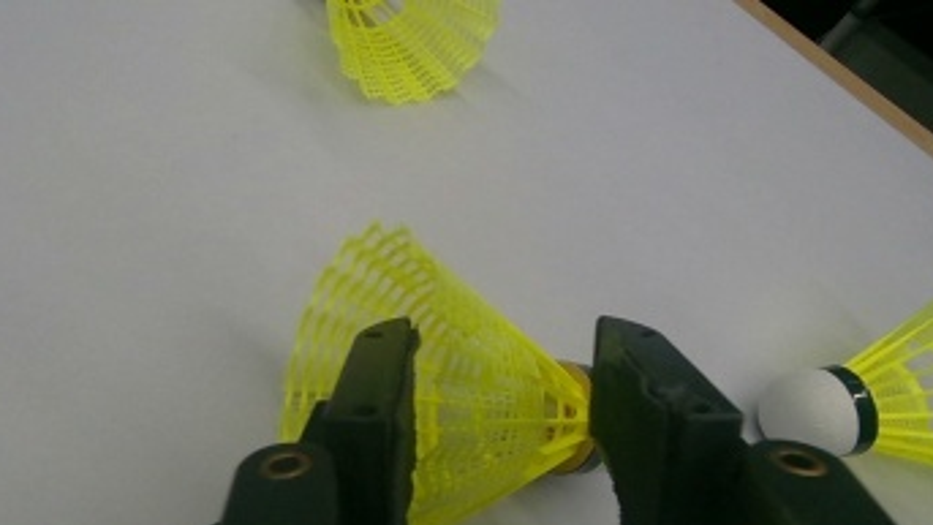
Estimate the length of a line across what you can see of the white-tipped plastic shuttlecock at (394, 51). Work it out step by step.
Physical size ≈ 5.2 cm
Endpoints: (338, 51), (482, 51)
Size in the image = 482 − 338 = 144 px
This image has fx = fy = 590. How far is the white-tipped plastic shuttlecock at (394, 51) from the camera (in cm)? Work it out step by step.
Distance = focal length × physical size ÷ size in the image = 590 × 5.2 ÷ 144 = 21.3 cm
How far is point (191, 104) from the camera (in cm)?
17.6
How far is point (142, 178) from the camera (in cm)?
15.7
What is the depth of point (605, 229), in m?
0.207
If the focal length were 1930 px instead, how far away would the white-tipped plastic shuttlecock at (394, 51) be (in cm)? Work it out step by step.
Distance = focal length × physical size ÷ size in the image = 1930 × 5.2 ÷ 144 = 69.7 cm
